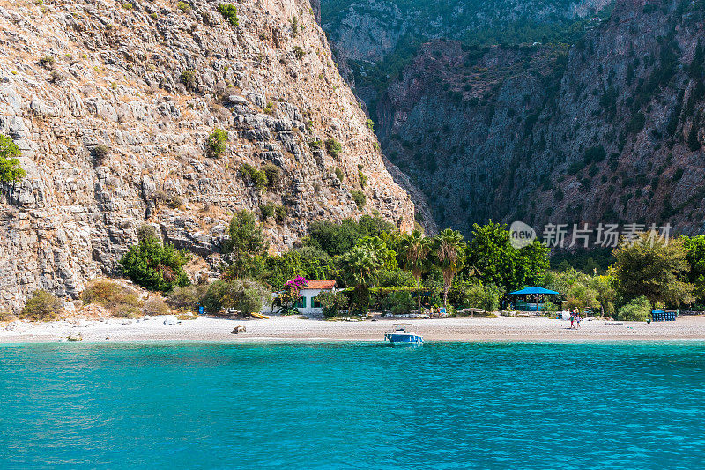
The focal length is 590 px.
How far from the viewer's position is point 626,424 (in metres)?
24.5

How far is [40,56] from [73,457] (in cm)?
6181

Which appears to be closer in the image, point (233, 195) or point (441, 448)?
point (441, 448)

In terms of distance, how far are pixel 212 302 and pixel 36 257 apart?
1764 cm

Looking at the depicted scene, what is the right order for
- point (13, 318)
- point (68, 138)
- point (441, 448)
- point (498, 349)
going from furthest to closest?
point (68, 138)
point (13, 318)
point (498, 349)
point (441, 448)

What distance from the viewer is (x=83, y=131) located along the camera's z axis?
67.4 metres

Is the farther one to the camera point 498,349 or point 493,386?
point 498,349

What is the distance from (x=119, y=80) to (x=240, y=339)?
44246 mm

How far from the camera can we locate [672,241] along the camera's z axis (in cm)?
5634

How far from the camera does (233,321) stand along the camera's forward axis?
2298 inches

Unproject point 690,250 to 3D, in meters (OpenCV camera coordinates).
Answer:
(33.38, 1.57, 57.81)

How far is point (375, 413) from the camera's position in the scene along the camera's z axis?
88.9ft

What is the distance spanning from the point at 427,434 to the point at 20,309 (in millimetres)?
46719

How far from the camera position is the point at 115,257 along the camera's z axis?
65688 mm

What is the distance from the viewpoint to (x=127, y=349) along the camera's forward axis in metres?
45.9

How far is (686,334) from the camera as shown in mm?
46094

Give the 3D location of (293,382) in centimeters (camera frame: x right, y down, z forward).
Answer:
(-343, 848, 3372)

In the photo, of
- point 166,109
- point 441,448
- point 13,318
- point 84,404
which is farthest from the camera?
point 166,109

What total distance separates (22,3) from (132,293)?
134 ft

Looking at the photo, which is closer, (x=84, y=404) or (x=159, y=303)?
(x=84, y=404)

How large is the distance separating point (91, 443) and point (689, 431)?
931 inches

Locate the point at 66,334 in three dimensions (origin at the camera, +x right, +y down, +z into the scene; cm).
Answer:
(-2436, 848, 4988)

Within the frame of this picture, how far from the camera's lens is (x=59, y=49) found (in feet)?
236
